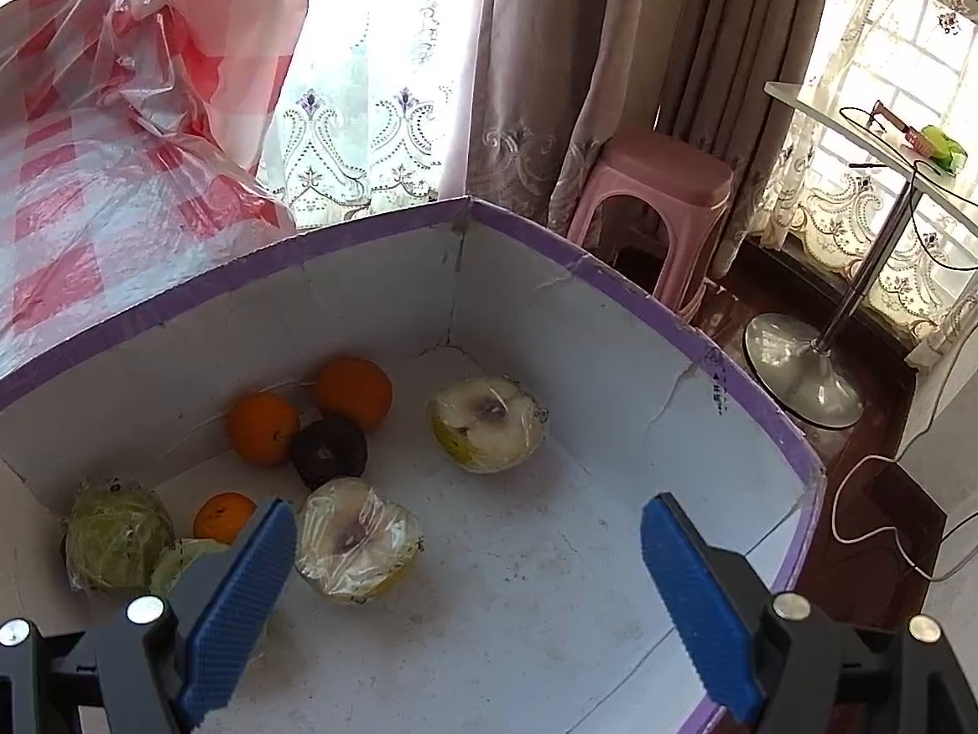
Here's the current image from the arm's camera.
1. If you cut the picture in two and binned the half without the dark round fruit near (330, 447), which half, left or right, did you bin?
right
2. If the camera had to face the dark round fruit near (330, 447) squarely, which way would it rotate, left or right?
left
